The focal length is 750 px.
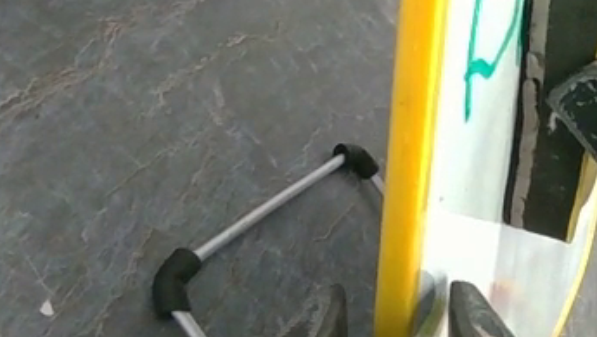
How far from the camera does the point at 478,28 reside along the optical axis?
0.123m

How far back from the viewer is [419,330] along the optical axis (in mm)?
127

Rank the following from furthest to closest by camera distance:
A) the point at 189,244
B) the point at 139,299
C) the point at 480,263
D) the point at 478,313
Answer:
the point at 189,244
the point at 139,299
the point at 480,263
the point at 478,313

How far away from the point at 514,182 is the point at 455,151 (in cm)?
5.3

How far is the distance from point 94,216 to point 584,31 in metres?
0.170

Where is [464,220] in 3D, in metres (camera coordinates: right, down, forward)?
(0.032, 0.010, 0.139)

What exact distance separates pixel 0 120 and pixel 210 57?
0.106 m

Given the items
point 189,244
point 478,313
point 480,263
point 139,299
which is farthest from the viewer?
point 189,244

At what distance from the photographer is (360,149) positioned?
0.379 meters

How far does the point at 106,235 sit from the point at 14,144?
40 mm

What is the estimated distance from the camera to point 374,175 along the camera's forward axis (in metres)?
0.380

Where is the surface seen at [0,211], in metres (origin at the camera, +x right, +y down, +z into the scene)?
(-0.087, 0.013, 0.234)

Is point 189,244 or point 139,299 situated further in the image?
point 189,244

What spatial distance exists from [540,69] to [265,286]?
16.7 centimetres

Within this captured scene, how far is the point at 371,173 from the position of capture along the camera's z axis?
375 millimetres

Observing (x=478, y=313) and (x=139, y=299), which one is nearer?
(x=478, y=313)

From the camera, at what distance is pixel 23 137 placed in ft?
0.827

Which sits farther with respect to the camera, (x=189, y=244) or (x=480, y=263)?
(x=189, y=244)

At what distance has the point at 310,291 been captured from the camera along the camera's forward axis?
31.1cm

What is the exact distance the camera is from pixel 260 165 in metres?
0.326

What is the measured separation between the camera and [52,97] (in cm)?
26.7

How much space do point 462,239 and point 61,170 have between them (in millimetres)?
158

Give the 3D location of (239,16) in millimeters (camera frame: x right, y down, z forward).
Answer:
(-26, -71, 363)
